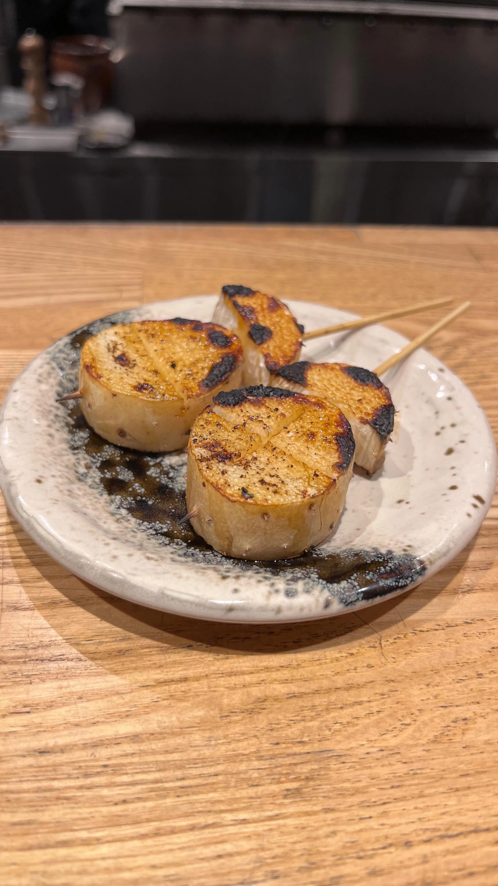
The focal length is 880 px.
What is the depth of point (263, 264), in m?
0.406
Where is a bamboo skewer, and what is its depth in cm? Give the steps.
Pixel: (375, 318)
Opposite edges: (302, 338), (451, 298)
Apparent size = sqrt((451 - 302)**2 + (338 - 298)**2) = 154 px
Physical size ~ 5.5 cm
Distance from the camera = focal length * physical size / apparent size = 880 * 5.5 / 154 = 31.4 cm
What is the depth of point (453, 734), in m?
0.214
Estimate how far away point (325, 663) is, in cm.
22.6
